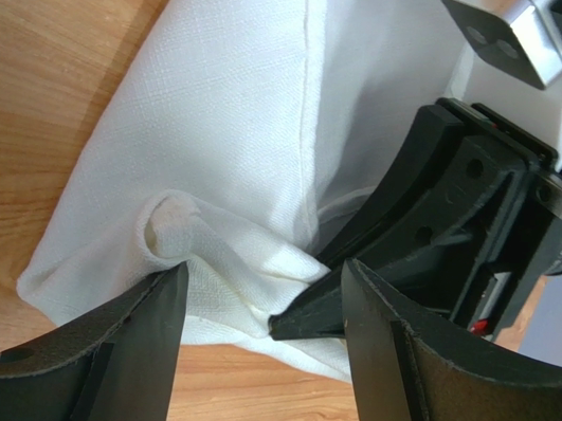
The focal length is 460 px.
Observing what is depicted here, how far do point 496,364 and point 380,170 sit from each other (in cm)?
18.3

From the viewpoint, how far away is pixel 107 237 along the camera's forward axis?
138mm

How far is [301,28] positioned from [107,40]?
0.072 meters

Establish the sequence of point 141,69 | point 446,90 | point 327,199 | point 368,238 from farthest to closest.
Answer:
1. point 446,90
2. point 327,199
3. point 368,238
4. point 141,69

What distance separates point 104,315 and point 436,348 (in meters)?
0.066

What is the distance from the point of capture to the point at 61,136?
0.132 metres

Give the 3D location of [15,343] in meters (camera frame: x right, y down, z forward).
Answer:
(-0.083, 0.042, 0.140)

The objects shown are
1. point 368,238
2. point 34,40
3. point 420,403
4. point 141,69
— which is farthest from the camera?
point 368,238

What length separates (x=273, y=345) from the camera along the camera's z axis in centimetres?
21.5

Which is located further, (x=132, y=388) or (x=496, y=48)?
(x=496, y=48)

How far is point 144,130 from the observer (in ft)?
0.476

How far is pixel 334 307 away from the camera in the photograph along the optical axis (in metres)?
0.203

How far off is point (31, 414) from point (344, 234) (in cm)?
17.3

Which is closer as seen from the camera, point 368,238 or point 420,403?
point 420,403

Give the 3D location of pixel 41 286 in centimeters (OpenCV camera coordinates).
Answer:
(-7.4, 2.3, 13.7)

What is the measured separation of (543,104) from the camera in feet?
0.563

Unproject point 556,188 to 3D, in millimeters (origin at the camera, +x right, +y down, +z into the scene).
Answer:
(97, -8, 164)

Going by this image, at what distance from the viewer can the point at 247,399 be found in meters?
0.240

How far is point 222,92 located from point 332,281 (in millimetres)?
93

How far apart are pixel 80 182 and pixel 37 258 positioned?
0.087 ft

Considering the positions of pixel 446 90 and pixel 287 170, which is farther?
pixel 446 90

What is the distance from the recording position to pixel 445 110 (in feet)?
0.646

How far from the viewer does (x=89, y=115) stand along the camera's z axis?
13.6cm
